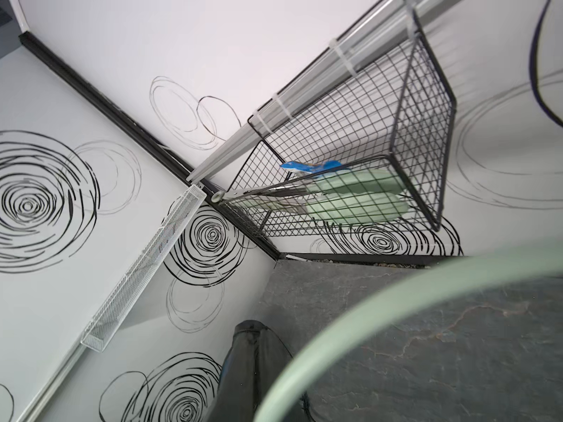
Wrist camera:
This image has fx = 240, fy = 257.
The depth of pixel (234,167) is 62.7 centimetres.
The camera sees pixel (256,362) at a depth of 8.2 centimetres.
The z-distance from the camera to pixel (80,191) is 58.2 centimetres.
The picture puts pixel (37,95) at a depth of 55.1 centimetres.
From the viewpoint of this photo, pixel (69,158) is 57.6 centimetres away.
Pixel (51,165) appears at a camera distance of 55.0 centimetres.
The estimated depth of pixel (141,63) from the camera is 46.1 centimetres.
